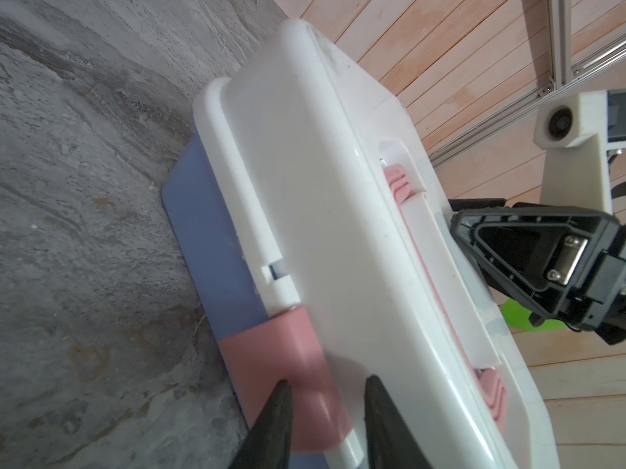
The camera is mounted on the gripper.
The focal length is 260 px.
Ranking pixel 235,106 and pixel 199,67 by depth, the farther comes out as pixel 199,67.
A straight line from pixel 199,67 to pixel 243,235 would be 20.7 cm long.
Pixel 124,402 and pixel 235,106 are 13.4 cm apart.
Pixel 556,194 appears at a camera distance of 19.2 cm.
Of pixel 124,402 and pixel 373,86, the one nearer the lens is pixel 124,402.
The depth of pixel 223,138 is 11.9 cm.
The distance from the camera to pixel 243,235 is 11.5 cm.
